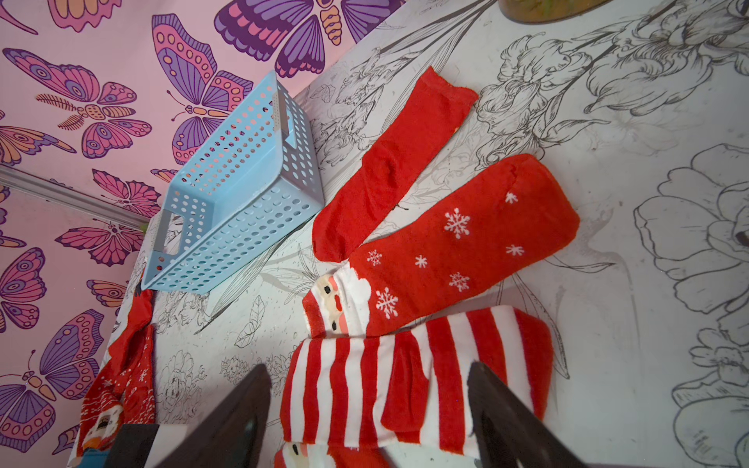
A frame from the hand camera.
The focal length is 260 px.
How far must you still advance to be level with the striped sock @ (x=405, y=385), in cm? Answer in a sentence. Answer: Only counting the approach direction, the striped sock @ (x=405, y=385) is forward of the fingertip plane by 6.5 centimetres.
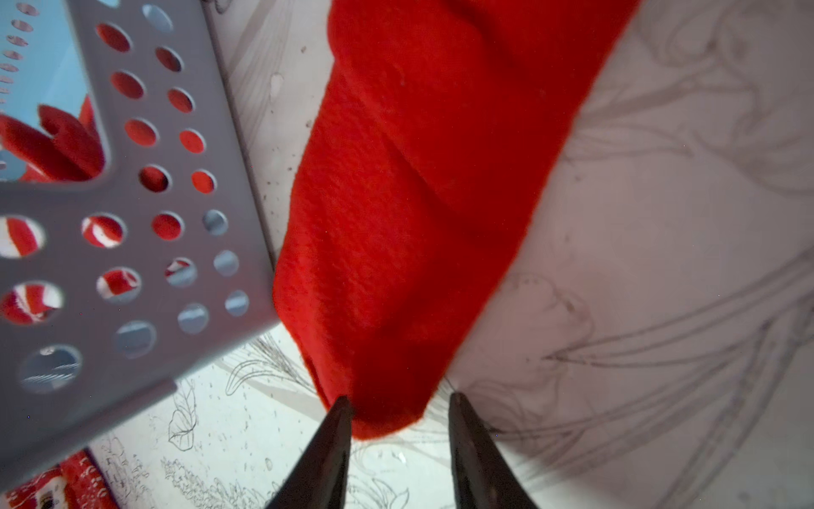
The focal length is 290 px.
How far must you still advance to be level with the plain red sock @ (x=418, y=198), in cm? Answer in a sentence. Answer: Only counting the approach direction, the plain red sock @ (x=418, y=198) is forward of the fingertip plane by 1.8 centimetres.
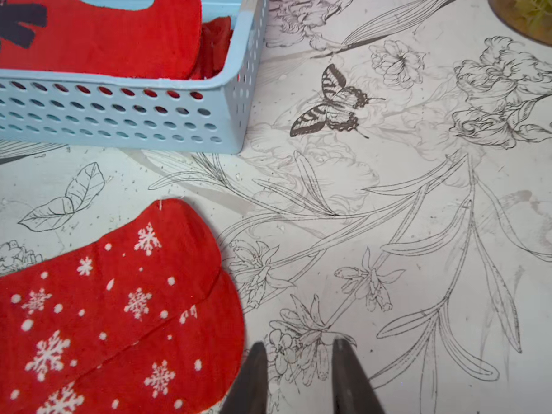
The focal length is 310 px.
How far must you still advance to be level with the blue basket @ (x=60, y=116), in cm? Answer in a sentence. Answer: Only counting the approach direction, the blue basket @ (x=60, y=116) is forward of the fingertip plane by 15.7 centimetres.
